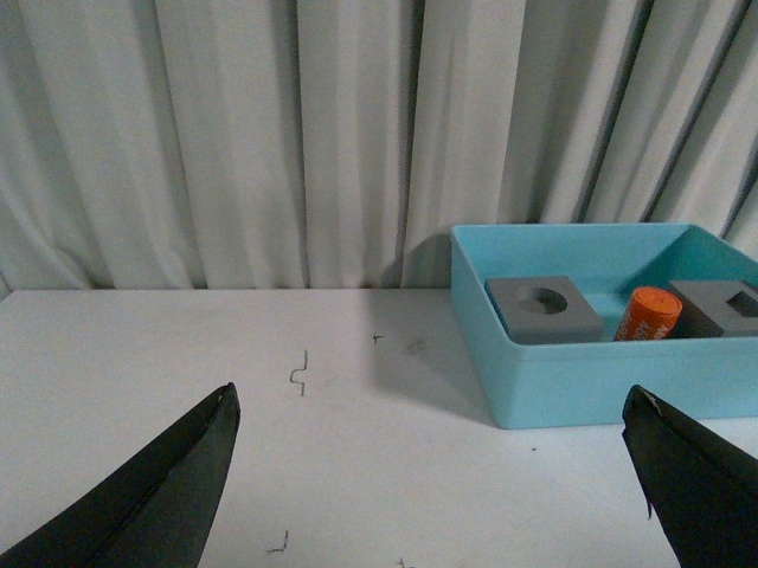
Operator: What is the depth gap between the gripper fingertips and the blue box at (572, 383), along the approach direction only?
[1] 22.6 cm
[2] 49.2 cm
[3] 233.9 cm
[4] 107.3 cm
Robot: [1] 22.6 cm
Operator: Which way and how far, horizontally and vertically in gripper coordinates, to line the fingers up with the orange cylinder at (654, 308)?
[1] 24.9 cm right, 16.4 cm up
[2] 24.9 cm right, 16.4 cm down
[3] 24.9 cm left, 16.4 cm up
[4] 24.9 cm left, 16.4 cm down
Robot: [2] 24.9 cm right, 16.4 cm down
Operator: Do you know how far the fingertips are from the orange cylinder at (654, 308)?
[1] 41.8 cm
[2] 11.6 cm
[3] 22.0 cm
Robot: [1] 41.8 cm
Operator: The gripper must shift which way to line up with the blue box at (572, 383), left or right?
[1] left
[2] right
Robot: [2] right
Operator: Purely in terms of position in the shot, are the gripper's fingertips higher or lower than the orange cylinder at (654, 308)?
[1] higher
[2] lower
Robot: [2] lower
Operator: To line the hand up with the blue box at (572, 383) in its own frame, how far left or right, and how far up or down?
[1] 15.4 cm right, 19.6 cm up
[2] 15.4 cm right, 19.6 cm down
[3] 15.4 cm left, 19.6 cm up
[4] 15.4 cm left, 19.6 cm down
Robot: [2] 15.4 cm right, 19.6 cm down
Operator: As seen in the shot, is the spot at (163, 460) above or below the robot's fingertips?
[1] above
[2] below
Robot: [2] below
